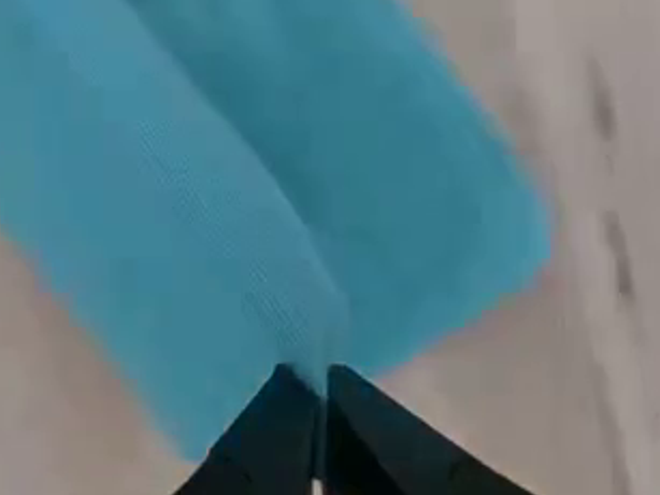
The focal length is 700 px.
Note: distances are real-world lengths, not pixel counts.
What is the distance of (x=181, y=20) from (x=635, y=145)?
0.12 meters

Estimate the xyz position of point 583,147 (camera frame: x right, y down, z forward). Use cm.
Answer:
(6.6, -2.6, 19.5)

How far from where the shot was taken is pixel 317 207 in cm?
19.2

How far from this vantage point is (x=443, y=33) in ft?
0.63

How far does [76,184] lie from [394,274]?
91 millimetres

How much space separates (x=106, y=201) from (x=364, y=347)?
3.23 inches

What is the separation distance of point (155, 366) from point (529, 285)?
0.11m

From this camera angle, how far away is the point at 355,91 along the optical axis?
19.0cm

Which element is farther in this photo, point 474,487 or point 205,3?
point 205,3

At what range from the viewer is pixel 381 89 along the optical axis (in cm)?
19.1

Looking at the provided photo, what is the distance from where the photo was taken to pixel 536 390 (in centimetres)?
20.0

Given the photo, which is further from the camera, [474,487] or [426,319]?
[426,319]

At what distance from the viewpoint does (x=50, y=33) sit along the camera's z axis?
180mm

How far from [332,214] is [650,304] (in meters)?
0.09

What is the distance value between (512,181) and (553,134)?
0.02 metres

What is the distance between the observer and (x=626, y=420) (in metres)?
0.20

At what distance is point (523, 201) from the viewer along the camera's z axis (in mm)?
195

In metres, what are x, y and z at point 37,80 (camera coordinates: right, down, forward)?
(-0.079, -0.045, 0.182)

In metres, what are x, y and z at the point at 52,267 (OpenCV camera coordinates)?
(-0.080, 0.006, 0.193)

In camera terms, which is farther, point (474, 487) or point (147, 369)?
point (147, 369)

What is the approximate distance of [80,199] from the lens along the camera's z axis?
18.7 centimetres
